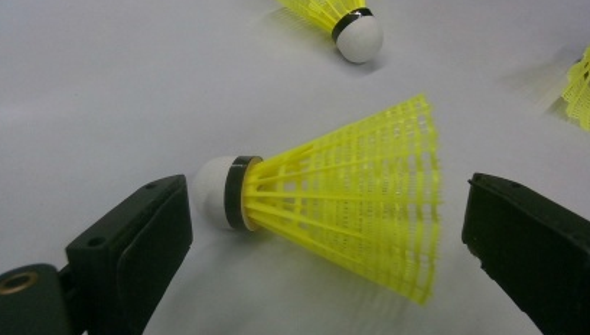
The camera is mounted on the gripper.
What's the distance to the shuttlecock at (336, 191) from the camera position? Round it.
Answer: Estimated at 0.09 m.
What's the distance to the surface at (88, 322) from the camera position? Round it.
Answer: Estimated at 0.06 m.
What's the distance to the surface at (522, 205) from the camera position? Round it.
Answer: Estimated at 0.07 m.
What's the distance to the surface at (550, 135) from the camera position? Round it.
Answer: Estimated at 0.17 m.
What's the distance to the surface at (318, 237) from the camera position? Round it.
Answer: Estimated at 0.09 m.
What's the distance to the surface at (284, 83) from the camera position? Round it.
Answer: Estimated at 0.17 m.
